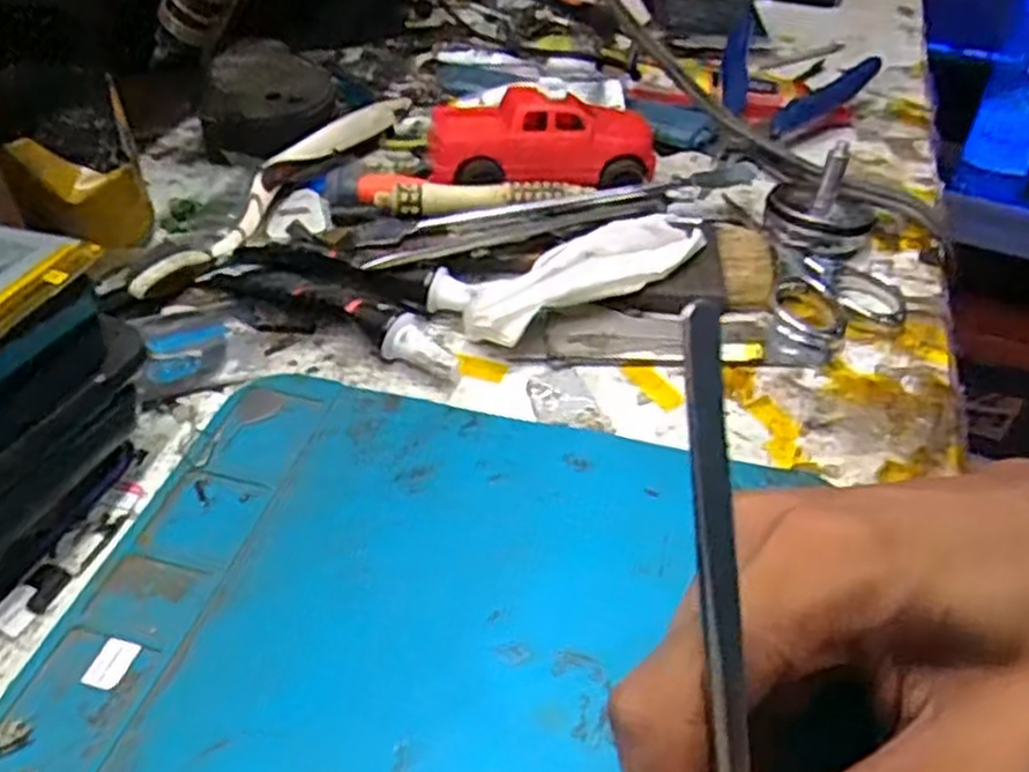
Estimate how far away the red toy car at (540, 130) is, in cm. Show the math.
Edge pixels: (428, 131), (654, 138)
Actual size ≈ 9.4 cm
Apparent size = √((654 − 428)² + (138 − 131)²) = 226 px
Focal length ≈ 850 px
Depth = focal length × actual size / apparent size = 850 × 9.4 / 226 = 35.4 cm
